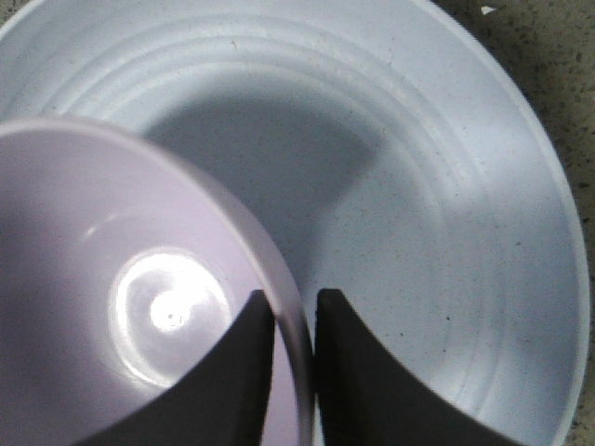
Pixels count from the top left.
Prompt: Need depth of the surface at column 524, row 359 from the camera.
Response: About 146 mm.

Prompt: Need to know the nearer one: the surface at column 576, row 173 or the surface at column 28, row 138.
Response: Should be the surface at column 28, row 138.

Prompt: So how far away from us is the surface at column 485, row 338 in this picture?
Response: It's 153 mm away.

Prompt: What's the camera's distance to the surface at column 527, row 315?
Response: It's about 145 mm away.

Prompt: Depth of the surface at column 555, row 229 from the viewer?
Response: Close to 139 mm.

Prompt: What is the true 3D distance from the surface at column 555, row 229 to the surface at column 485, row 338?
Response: It's about 42 mm.

